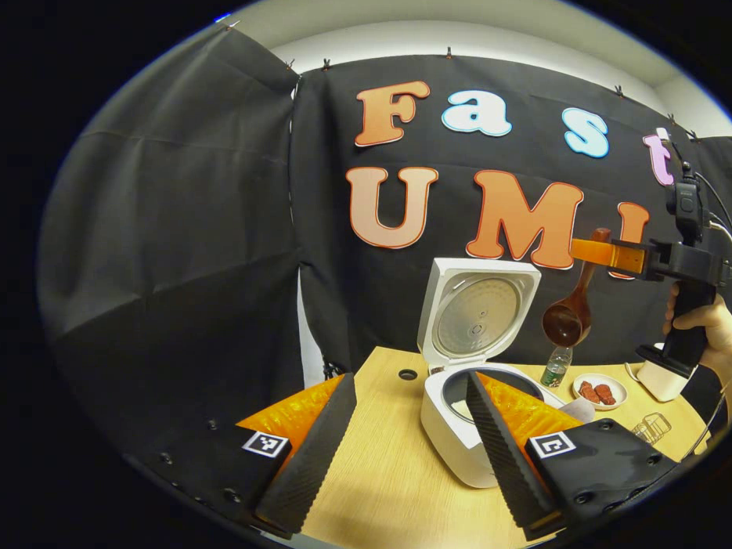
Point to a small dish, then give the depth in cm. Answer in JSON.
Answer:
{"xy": [600, 390], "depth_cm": 40.9}

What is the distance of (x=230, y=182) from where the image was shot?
0.653 m

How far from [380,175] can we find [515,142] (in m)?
0.477

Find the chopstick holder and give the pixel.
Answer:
[662,379]

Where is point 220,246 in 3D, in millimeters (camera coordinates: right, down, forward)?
(-433, -92, 643)

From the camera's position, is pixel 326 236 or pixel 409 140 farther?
pixel 326 236

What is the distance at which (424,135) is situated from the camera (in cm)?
70.3

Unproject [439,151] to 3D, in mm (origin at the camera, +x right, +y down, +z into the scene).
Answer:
(222, -457, 696)

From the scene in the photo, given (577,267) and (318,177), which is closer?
(577,267)

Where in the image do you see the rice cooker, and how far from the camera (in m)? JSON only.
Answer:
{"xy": [455, 430], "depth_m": 0.294}

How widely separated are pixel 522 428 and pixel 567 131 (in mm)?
962

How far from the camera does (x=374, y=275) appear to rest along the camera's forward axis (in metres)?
0.917

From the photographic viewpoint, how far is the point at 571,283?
0.610 metres

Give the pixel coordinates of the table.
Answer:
[392,478]

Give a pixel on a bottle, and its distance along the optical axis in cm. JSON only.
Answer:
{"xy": [557, 367], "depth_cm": 45.2}

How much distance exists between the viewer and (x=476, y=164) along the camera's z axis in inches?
25.93

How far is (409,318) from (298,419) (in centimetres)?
82.9

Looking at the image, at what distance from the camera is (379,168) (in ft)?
2.617

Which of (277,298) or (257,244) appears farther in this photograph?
(277,298)

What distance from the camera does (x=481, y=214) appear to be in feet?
2.248

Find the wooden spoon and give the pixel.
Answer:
(568,316)

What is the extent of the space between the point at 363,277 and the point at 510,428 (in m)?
0.880

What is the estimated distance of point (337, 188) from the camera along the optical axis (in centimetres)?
90.2
